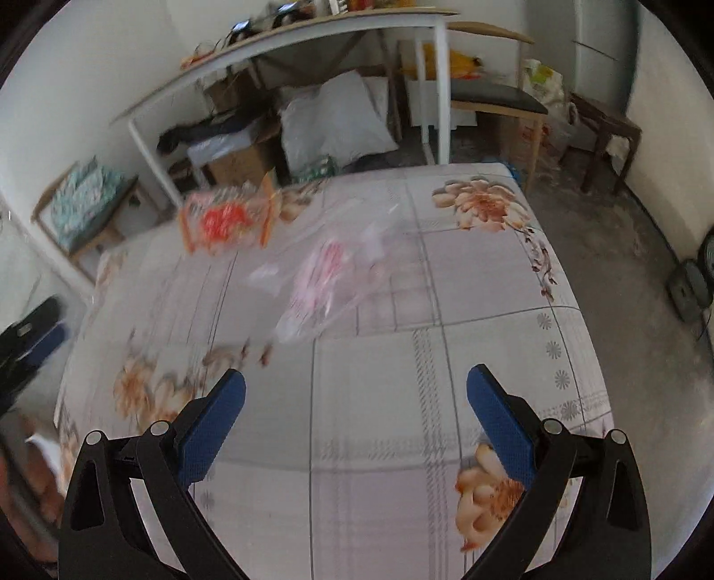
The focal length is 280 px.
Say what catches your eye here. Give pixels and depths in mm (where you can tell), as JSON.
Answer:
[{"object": "orange-red plastic wrapper", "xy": [226, 222], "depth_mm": 312}, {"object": "clear pink-printed bag", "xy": [325, 275]}]

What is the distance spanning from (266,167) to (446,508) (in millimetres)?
1302

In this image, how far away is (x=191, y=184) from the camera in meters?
1.504

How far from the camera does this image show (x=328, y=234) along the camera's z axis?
0.298 metres

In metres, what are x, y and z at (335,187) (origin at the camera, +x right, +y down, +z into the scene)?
(-0.026, -0.141, 0.349)

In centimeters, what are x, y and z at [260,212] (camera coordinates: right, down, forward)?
(-12.2, -10.4, 33.0)

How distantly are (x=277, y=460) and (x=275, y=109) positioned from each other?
1378 mm

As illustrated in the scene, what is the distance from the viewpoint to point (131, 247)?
392 millimetres

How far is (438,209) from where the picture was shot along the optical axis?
298 mm

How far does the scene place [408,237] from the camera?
279mm

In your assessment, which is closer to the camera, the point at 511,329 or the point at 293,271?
the point at 511,329

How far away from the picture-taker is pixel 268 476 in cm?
16.9

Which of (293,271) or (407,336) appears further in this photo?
(293,271)

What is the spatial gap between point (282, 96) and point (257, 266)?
1.279m

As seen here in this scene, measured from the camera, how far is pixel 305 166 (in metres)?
1.146

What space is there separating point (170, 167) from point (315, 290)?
1.997 m

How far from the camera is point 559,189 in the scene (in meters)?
1.036
